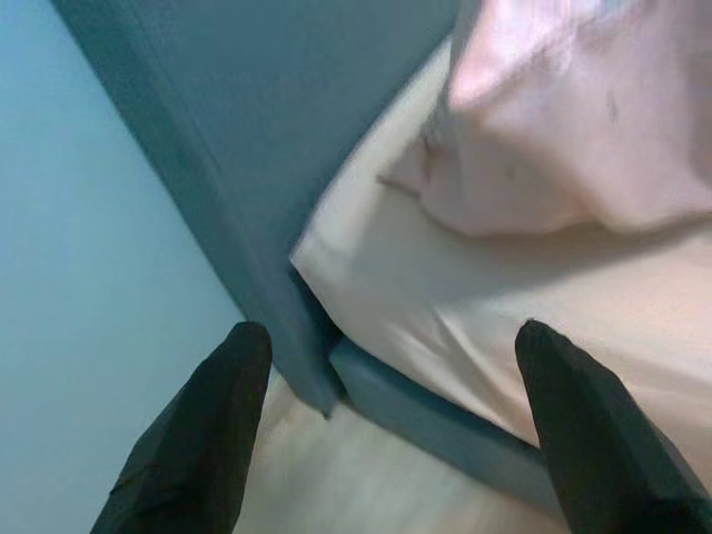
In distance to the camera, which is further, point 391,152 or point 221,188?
point 391,152

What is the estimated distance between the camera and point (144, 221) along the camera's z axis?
0.446 m

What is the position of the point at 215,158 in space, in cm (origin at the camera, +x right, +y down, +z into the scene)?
(-12.2, -9.2, 38.5)

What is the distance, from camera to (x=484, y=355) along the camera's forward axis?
1.217ft

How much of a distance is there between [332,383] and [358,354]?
0.516ft

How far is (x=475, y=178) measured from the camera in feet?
1.092

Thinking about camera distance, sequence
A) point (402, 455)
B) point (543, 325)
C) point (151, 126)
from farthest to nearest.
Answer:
1. point (402, 455)
2. point (151, 126)
3. point (543, 325)

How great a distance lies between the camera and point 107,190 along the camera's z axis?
405 millimetres

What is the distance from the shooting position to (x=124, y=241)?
1.428 ft

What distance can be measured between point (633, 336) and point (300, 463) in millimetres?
629

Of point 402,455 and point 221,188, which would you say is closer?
point 221,188

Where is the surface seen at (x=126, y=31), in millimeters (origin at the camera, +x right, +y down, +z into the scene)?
(-162, -164, 314)

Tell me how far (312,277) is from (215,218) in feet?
0.378

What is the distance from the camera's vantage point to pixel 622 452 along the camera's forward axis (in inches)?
2.65

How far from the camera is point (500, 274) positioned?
35.1 cm

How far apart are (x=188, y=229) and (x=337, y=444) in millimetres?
484

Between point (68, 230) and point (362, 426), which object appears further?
point (362, 426)

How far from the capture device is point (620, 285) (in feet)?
1.078

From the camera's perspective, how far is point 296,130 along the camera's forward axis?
17.67 inches

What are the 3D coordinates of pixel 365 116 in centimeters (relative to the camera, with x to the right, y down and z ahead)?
(0.7, -17.8, 53.6)

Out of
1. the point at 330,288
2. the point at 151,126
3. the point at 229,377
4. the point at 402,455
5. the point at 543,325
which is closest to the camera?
the point at 229,377

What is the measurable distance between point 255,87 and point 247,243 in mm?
149

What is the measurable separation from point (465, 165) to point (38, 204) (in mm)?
338
